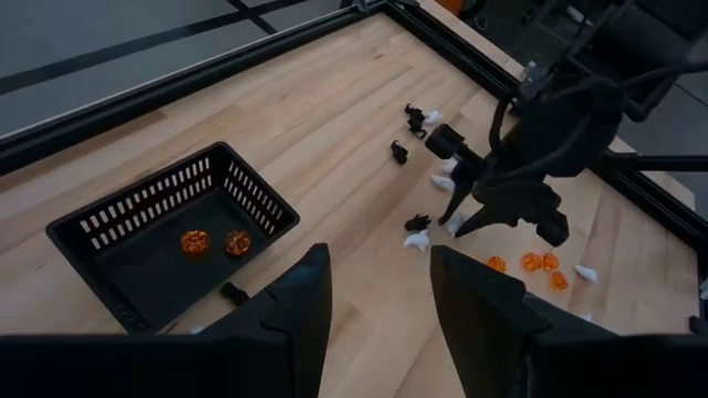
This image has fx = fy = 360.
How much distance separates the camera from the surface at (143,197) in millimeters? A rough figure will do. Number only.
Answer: 307
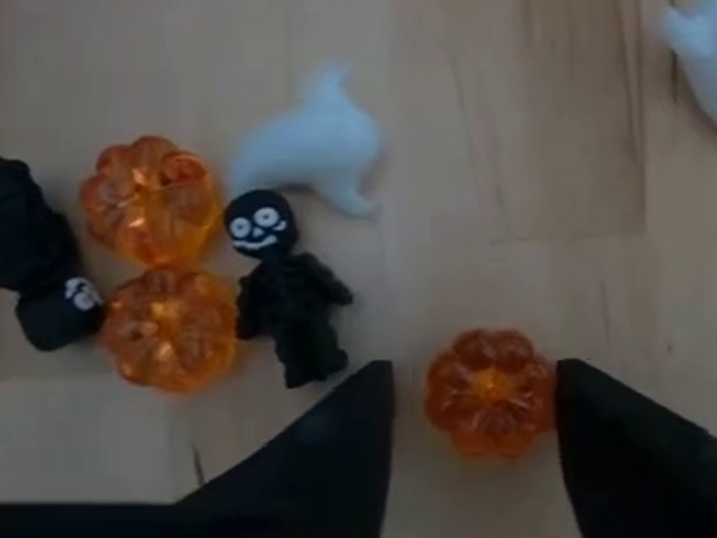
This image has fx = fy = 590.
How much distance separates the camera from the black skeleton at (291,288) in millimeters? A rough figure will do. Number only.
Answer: 103
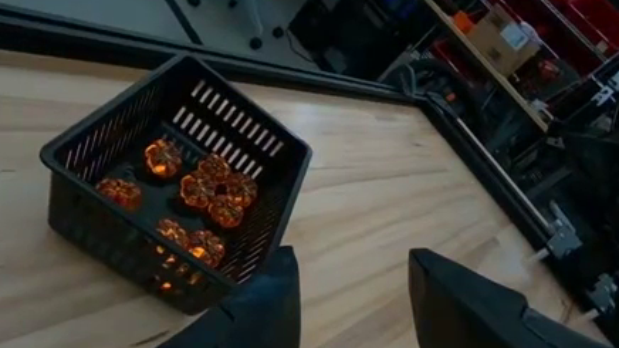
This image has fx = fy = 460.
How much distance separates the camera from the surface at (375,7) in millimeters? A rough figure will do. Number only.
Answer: 3039
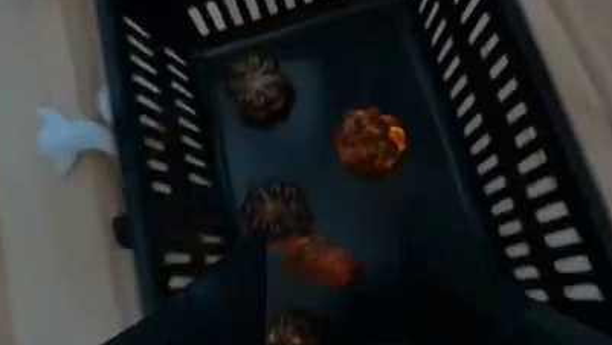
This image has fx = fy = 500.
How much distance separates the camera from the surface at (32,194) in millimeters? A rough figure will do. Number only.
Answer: 195
